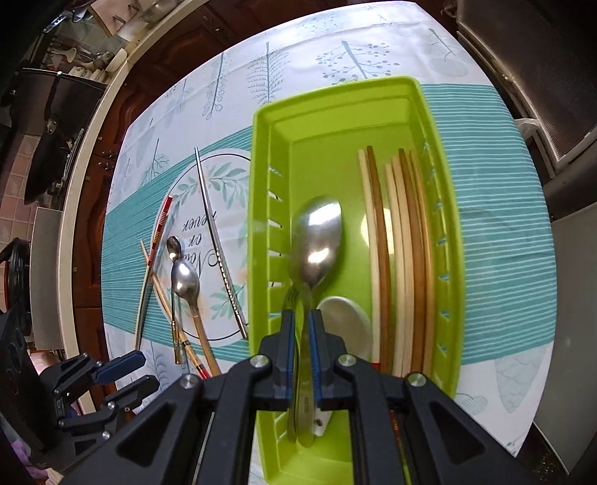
Camera distance of the spot at pixel (x=333, y=225)? Use centimetres. Tell me briefly. -> Estimated at 14.7 cm.
Which is nearer to us in this shot, the spot at pixel (x=269, y=151) or the spot at pixel (x=307, y=421)? Answer in a sentence. -> The spot at pixel (x=307, y=421) is nearer the lens.
please estimate depth for the spot at pixel (x=468, y=172)
Use centimetres. Tell me briefly. -> Roughly 12.5 cm.
Let me know the depth of the spot at pixel (x=412, y=353). Use centimetres. Tell me briefly. -> 12.6 cm from the camera.
